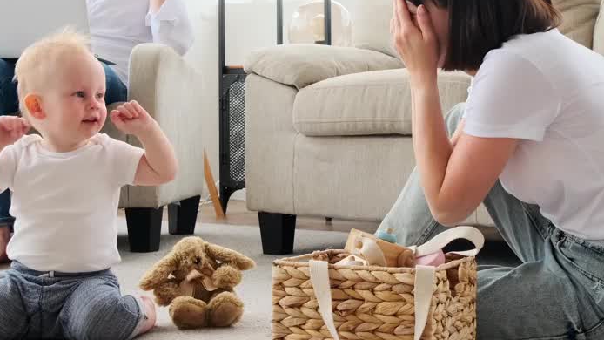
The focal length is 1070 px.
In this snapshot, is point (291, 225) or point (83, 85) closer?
point (83, 85)

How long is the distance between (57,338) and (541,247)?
2.55 ft

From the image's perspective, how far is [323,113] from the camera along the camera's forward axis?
2.57 meters

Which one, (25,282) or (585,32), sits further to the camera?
(585,32)

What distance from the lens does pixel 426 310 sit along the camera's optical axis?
50.1 inches

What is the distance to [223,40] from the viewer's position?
3806mm

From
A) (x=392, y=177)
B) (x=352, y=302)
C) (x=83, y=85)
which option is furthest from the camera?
(x=392, y=177)

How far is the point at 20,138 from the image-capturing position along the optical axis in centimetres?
169

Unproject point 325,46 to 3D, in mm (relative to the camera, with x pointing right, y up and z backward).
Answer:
(62, 329, -2845)

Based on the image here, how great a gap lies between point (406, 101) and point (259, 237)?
0.81 meters

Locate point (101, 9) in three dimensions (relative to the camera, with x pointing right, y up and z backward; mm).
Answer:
(-560, 448, -2978)

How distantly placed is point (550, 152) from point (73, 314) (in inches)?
30.4

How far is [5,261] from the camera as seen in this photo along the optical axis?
103 inches

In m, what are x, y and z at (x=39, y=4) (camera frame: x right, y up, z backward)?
(-0.64, 0.40, -2.62)

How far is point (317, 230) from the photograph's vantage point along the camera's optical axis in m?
3.21

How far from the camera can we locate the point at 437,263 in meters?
1.42

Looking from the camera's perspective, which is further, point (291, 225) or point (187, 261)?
point (291, 225)

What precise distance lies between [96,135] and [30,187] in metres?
0.14

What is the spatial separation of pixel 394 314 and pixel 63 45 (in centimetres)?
73

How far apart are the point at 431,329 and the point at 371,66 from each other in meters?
1.72

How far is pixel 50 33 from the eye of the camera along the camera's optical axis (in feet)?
8.60

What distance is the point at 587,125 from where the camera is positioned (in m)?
1.42

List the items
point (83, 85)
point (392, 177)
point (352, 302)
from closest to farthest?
1. point (352, 302)
2. point (83, 85)
3. point (392, 177)
